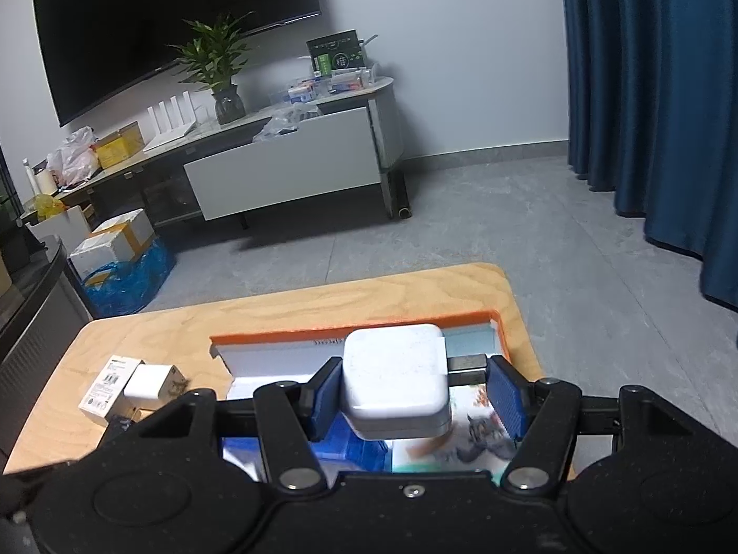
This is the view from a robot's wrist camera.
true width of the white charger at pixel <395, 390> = 34 mm
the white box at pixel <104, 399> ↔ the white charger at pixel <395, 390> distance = 330 mm
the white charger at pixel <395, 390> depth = 120 mm
